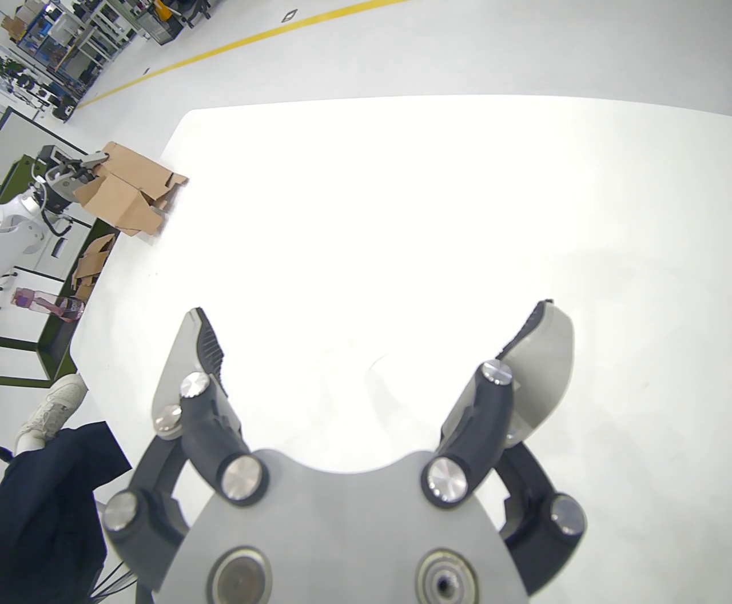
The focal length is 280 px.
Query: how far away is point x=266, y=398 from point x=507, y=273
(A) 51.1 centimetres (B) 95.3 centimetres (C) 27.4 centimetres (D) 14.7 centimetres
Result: (C)
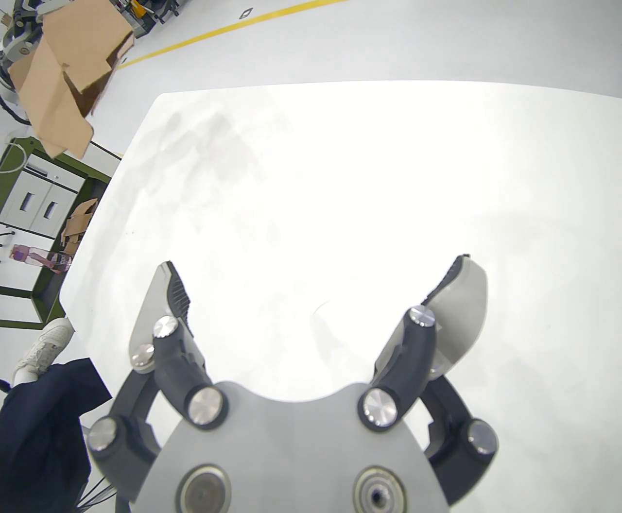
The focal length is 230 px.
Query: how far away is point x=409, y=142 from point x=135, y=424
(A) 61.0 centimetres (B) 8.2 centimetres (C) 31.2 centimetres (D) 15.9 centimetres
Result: (C)
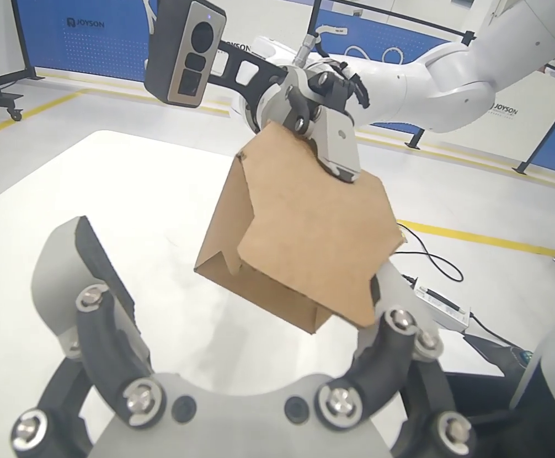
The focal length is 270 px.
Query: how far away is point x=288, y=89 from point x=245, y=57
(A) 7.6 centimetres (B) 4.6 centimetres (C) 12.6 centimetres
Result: (A)
